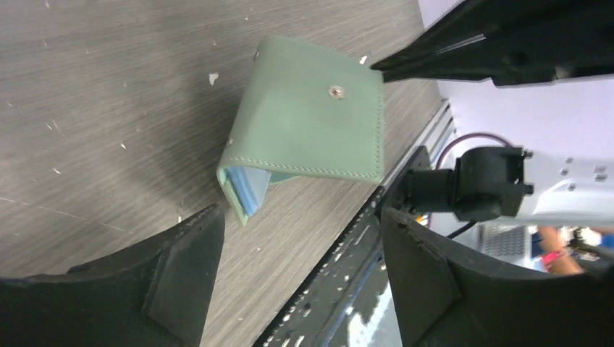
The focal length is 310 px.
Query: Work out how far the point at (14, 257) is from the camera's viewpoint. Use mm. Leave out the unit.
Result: 142
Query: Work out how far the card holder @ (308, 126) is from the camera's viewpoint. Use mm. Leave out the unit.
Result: 156
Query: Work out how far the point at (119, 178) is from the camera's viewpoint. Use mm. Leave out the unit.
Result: 178
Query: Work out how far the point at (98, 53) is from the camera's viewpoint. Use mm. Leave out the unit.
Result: 174
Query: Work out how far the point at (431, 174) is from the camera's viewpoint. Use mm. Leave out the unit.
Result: 430
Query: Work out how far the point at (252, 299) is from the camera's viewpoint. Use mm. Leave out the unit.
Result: 242
